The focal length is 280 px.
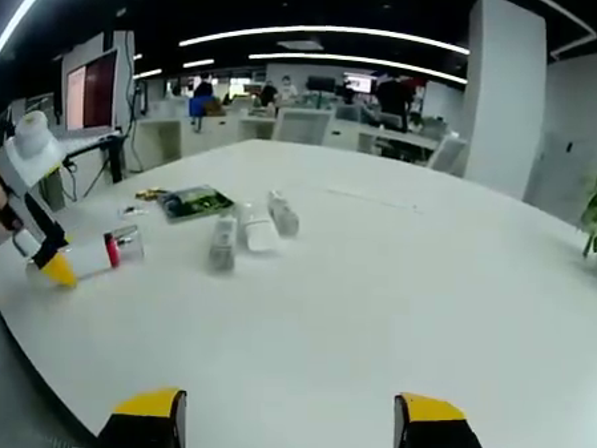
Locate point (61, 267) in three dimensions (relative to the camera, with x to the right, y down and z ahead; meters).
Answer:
(-0.266, 0.039, 0.231)

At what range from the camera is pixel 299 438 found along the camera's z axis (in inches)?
5.73

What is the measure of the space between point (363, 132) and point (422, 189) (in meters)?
1.818

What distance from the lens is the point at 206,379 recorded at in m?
0.181

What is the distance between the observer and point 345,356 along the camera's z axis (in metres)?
0.215

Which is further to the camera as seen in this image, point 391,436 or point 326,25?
point 326,25

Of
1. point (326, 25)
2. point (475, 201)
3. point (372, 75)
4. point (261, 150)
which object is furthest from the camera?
point (372, 75)

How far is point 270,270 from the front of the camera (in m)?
0.323

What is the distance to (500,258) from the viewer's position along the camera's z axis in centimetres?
41.4

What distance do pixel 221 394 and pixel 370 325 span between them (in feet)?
0.502

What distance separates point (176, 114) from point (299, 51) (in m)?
3.338

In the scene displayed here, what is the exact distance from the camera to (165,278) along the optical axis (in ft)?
0.955

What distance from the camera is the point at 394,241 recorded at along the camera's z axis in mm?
422

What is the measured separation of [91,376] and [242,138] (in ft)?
9.122

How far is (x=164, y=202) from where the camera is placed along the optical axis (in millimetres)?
491

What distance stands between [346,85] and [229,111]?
294.3 cm

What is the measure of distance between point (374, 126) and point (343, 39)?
3192 millimetres

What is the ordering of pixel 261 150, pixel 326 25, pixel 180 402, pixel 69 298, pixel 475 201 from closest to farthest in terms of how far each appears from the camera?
pixel 180 402, pixel 69 298, pixel 475 201, pixel 261 150, pixel 326 25

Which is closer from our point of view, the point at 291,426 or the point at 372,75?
the point at 291,426

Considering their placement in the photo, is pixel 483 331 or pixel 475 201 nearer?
pixel 483 331

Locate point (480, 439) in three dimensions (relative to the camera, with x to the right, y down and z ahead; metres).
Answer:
(0.149, 0.158, 0.134)

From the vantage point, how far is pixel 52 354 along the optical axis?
0.164 meters

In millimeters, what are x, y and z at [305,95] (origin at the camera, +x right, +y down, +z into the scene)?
(172, -2669, 5353)
